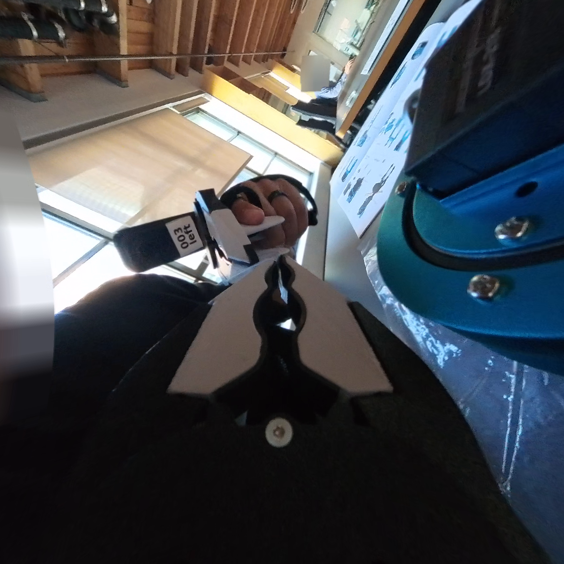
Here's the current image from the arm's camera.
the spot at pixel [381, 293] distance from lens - 22 centimetres.
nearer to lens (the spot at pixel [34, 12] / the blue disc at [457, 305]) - The blue disc at [457, 305].
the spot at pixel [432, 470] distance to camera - 5 centimetres.
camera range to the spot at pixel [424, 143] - 6 centimetres.
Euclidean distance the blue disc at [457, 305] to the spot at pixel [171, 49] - 530 centimetres.
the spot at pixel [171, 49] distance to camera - 360 centimetres.
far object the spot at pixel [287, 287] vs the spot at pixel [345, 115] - The spot at pixel [345, 115].
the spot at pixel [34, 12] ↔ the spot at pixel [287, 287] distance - 348 centimetres.
